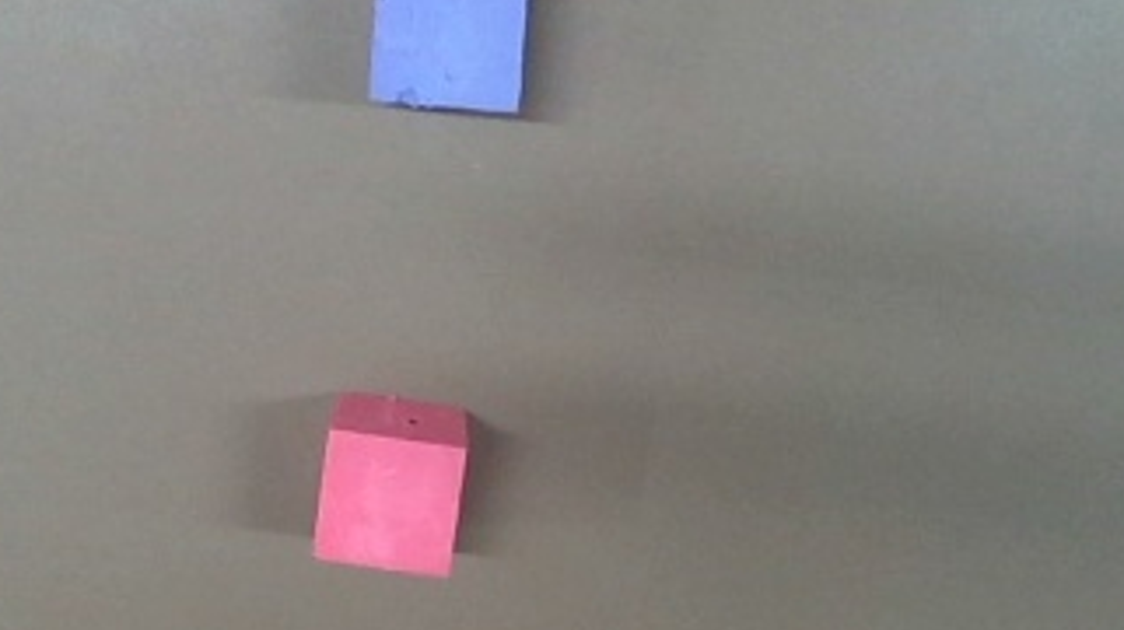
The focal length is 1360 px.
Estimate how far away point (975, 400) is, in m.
0.630
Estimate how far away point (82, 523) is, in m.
0.646
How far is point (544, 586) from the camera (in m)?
0.646
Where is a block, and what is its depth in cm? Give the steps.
Location: (390, 484)
Opposite edges: (380, 569), (402, 399)
Apparent size = sqrt((402 - 380)^2 + (569 - 399)^2) = 171 px
Physical size: about 7.5 cm
Depth = focal length * physical size / apparent size = 1360 * 7.5 / 171 = 59.6 cm
